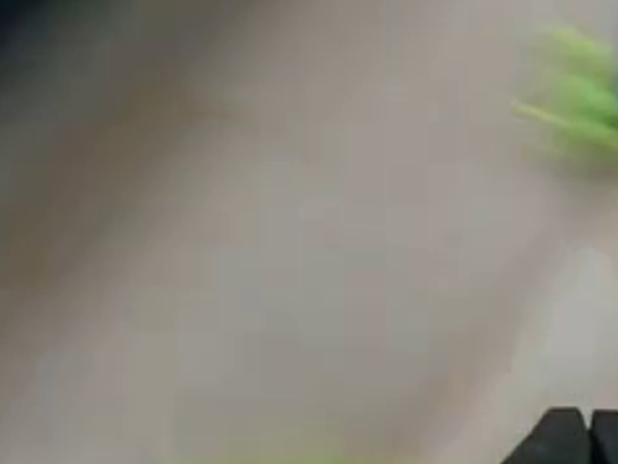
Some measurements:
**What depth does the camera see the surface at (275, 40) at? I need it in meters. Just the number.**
0.160

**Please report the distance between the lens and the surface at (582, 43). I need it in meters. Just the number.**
0.168

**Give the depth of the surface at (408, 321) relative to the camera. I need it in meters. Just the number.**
0.157

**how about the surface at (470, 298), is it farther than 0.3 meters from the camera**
No

